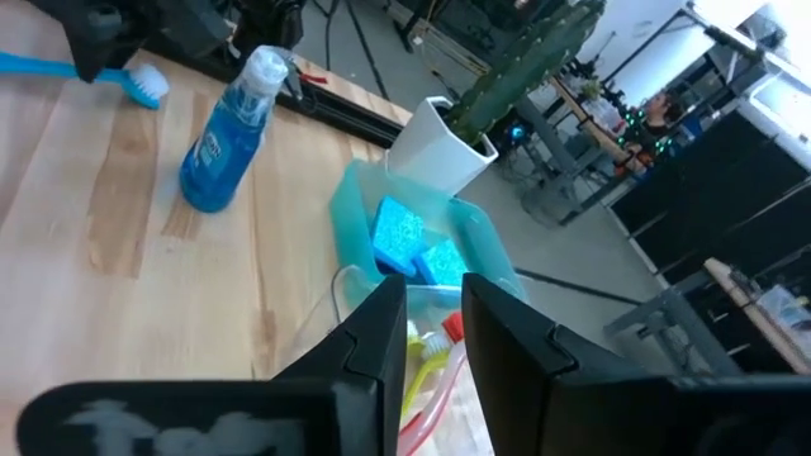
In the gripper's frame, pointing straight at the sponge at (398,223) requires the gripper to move down.
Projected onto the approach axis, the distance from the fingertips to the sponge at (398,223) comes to 38 cm.
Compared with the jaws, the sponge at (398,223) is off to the left.
